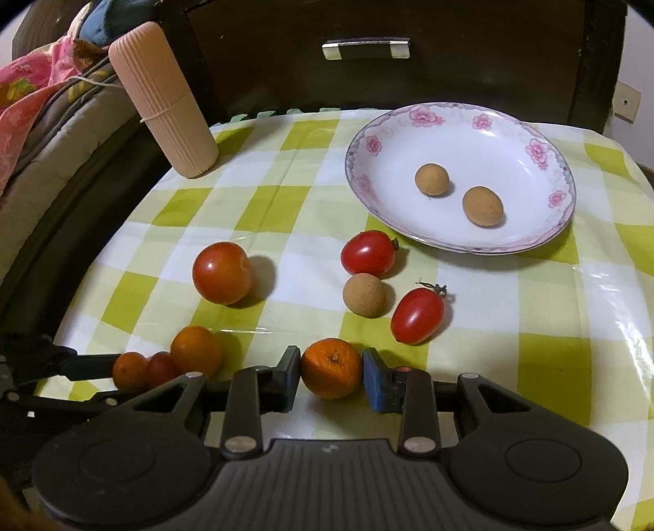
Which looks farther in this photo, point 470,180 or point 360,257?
point 470,180

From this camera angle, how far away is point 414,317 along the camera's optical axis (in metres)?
0.162

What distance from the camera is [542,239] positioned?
0.492 feet

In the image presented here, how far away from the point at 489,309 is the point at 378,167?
143 mm

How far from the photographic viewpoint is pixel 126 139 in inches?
12.10

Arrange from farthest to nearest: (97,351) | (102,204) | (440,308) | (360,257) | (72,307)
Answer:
(102,204) > (72,307) > (97,351) > (360,257) > (440,308)

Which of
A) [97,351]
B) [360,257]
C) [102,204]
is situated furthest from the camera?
[102,204]

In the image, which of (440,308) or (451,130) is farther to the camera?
(451,130)

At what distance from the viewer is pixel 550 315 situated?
159 millimetres

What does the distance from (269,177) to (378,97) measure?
6.32 inches

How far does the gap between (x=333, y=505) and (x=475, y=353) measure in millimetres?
149

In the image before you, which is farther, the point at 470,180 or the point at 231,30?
the point at 231,30

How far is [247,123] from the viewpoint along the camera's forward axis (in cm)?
35.5

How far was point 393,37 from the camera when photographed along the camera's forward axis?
229 millimetres

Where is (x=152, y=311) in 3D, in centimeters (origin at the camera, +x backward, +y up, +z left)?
(-22.4, -2.2, 14.7)

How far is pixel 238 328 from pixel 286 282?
0.155 ft

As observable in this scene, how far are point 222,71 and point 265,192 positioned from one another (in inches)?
8.78

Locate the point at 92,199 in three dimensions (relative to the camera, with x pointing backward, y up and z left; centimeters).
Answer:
(-27.6, 10.3, 28.8)

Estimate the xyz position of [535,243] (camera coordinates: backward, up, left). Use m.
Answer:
(-0.150, 0.024, -0.122)

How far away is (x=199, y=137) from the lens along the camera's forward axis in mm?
279

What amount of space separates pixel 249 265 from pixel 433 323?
123 mm

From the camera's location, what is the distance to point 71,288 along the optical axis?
0.254m

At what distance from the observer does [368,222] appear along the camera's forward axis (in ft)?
0.751
